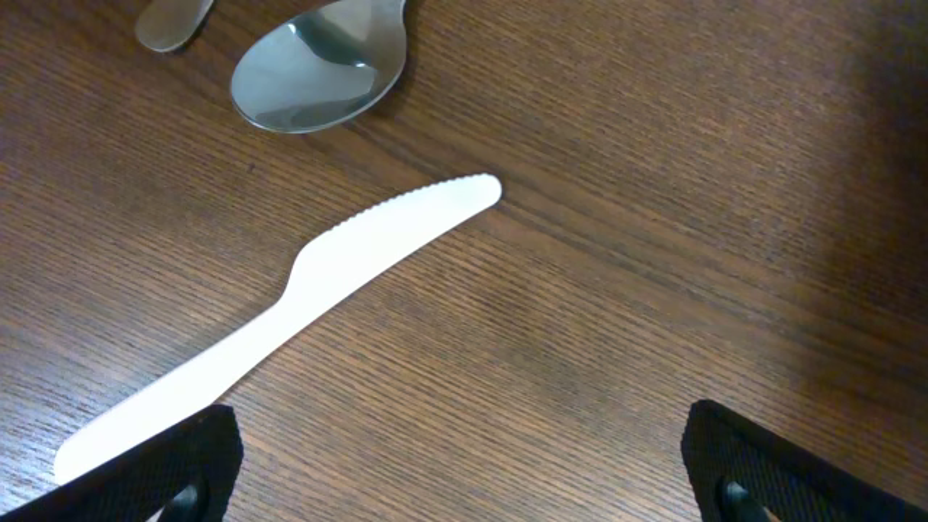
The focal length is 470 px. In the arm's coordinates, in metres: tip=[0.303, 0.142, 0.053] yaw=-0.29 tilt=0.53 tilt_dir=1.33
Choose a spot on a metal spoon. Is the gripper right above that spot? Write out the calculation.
Metal spoon: pixel (321, 73)
Going straight down, the gripper lands at: (468, 375)
Gap right in the image ≈ -0.048 m
Gap up in the image ≈ 0.097 m
Image right, in the arm's axes = (cos(yaw), sin(yaw)) = (cos(-0.29), sin(-0.29)) = (0.958, -0.286)
Image up, in the arm's axes = (-sin(yaw), cos(yaw)) = (0.286, 0.958)
Move = gap right × image right + gap up × image up = -0.048 × (0.958, -0.286) + 0.097 × (0.286, 0.958) = (-0.018, 0.107) m
New position = tip + move = (0.303, 0.142) + (-0.018, 0.107) = (0.285, 0.249) m
Distance to move = √((-0.018)² + 0.107²) = 0.109 m
Lined up (within 0.02 m)? 0.109 ≥ 0.02, so no
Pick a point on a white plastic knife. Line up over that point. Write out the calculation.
White plastic knife: pixel (303, 283)
Going straight down, the gripper lands at: (468, 375)
Gap right in the image ≈ -0.056 m
Gap up in the image ≈ 0.030 m
Image right, in the arm's axes = (cos(yaw), sin(yaw)) = (cos(-0.29), sin(-0.29)) = (0.958, -0.286)
Image up, in the arm's axes = (-sin(yaw), cos(yaw)) = (0.286, 0.958)
Move = gap right × image right + gap up × image up = -0.056 × (0.958, -0.286) + 0.030 × (0.286, 0.958) = (-0.045, 0.045) m
New position = tip + move = (0.303, 0.142) + (-0.045, 0.045) = (0.258, 0.187) m
Distance to move = √((-0.045)² + 0.045²) = 0.064 m
Already lined up (within 0.02 m)? 0.064 ≥ 0.02, so no
